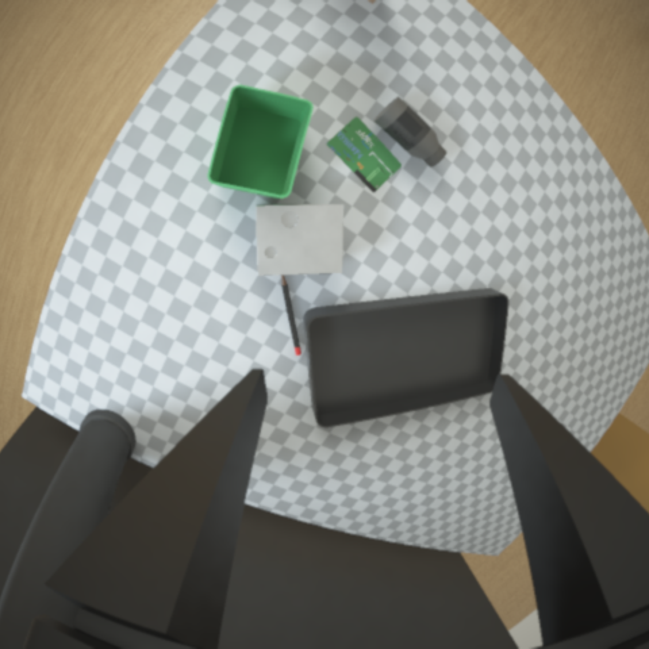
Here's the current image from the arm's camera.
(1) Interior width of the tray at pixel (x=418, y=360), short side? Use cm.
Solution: 15.7
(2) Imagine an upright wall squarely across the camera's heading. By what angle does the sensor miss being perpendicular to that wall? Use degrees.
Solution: 22
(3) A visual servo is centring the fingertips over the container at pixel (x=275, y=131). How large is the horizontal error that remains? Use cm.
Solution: 12.7
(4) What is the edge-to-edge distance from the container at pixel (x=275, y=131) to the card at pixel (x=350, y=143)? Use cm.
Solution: 3.4
